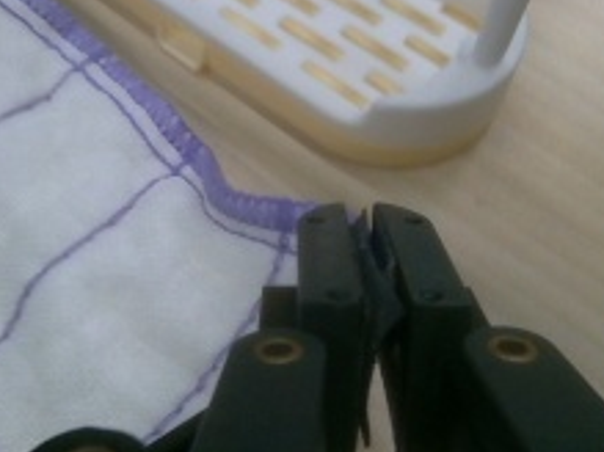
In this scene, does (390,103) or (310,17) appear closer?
(390,103)

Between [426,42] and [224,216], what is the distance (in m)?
0.08

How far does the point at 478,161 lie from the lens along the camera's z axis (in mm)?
166

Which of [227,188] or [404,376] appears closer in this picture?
[404,376]

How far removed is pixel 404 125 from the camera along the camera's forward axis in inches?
5.84

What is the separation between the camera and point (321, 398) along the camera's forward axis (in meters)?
0.06

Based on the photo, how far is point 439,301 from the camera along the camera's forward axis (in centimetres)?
7.8

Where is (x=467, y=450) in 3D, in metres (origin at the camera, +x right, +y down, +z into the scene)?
(0.020, 0.027, 0.072)

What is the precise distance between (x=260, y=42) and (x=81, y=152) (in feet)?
0.19

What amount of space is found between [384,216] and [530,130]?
0.285 feet

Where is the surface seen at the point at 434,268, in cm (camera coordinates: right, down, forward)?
(1.9, 0.6, 8.7)

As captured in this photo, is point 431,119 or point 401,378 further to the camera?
point 431,119

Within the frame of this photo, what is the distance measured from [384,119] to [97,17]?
0.10 meters

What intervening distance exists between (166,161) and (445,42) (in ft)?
0.28

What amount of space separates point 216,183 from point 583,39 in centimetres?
12.4

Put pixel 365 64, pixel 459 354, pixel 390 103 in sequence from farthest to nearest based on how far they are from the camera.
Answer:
1. pixel 365 64
2. pixel 390 103
3. pixel 459 354

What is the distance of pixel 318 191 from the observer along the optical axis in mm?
161

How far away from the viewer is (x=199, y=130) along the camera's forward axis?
0.17 metres

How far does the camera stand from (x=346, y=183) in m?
0.16

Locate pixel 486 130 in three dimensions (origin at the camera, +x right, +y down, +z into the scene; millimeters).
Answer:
(53, -27, 170)

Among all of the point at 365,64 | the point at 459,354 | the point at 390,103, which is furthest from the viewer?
the point at 365,64

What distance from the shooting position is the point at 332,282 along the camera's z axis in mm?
83

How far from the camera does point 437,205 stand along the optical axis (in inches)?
6.29
